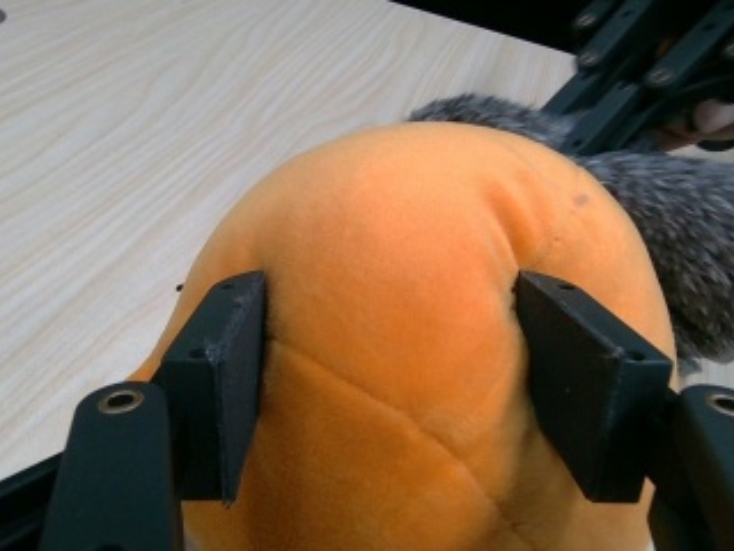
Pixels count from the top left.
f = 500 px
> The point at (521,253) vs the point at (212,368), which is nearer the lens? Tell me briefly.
Looks like the point at (212,368).
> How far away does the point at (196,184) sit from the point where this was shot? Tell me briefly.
Maybe 238 millimetres.
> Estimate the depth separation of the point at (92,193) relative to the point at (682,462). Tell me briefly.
Estimated 158 millimetres.
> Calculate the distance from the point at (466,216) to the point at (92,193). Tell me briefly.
That's roughly 196 millimetres.
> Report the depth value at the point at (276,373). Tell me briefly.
Approximately 90 millimetres.
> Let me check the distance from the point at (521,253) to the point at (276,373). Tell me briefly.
Approximately 52 millimetres.
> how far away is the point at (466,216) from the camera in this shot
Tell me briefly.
Roughly 94 millimetres.
